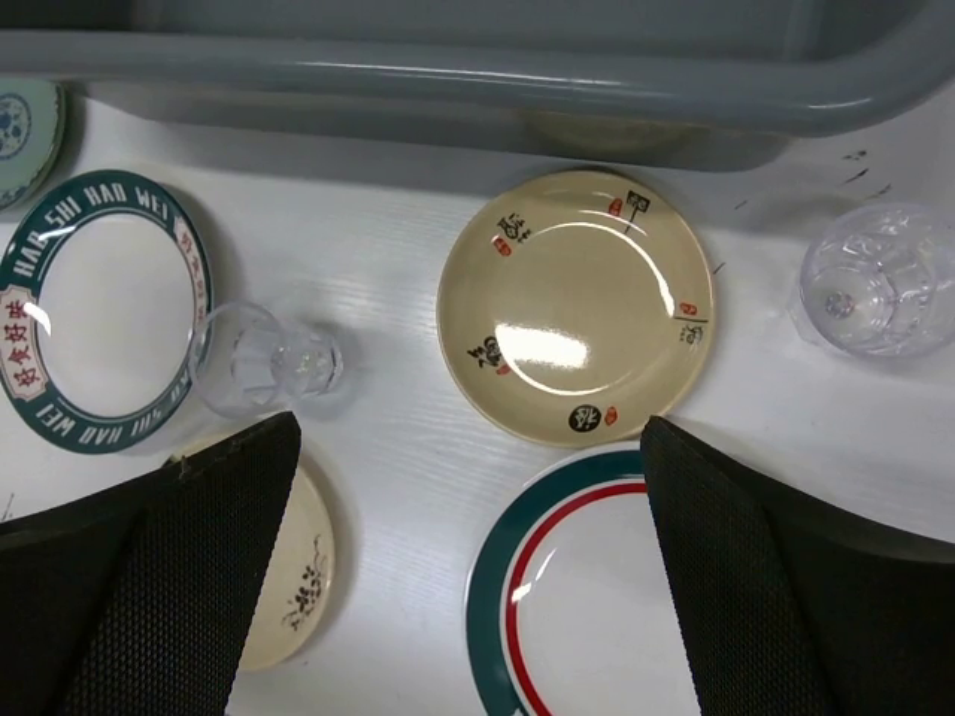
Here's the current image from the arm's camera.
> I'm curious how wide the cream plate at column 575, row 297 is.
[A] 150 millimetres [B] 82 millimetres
A
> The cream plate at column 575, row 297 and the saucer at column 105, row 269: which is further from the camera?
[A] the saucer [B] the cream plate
A
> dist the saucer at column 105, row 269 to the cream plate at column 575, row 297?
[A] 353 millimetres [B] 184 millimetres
A
